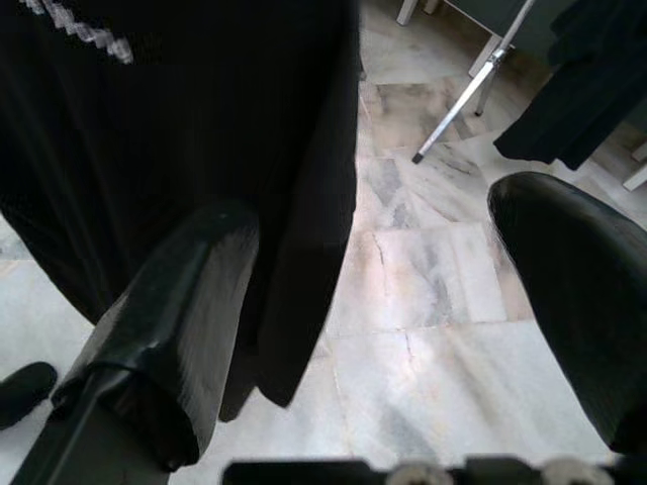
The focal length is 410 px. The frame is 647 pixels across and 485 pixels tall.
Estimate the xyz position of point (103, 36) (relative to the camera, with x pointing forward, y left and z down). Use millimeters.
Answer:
(170, 92, -86)

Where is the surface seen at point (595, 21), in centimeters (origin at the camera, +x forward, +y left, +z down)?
(91.3, -61.6, -49.5)

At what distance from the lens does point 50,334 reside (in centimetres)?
76.4

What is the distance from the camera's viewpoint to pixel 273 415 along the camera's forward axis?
784 mm

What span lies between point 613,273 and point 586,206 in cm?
1.7

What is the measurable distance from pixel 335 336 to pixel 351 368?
7.5 centimetres

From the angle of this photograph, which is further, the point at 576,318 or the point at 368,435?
the point at 368,435

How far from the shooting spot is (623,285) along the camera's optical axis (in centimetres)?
6.2

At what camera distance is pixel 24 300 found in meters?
0.787

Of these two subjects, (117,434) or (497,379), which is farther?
(497,379)

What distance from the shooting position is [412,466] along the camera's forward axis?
6.1 centimetres

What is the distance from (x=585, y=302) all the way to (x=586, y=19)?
1127 millimetres

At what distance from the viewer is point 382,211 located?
3.758ft

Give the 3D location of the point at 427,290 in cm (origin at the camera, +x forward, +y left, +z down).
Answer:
(103.5, -26.4, 12.7)

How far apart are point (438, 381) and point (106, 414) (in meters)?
0.939

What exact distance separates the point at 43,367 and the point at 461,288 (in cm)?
93.0

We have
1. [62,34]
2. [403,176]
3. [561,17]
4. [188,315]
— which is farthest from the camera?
[403,176]

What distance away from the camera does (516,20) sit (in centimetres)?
109.1

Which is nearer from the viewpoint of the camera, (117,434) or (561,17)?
(117,434)

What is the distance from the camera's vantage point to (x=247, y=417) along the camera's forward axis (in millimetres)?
770

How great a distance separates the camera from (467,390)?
912 millimetres

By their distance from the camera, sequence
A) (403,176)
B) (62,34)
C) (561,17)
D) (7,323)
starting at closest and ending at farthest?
(62,34) < (7,323) < (561,17) < (403,176)
